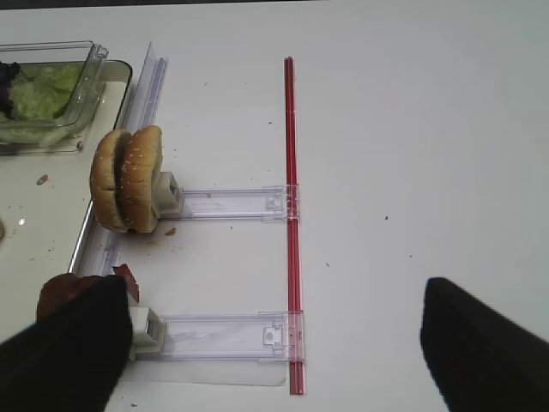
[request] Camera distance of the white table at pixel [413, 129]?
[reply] Depth: 46.1 cm.
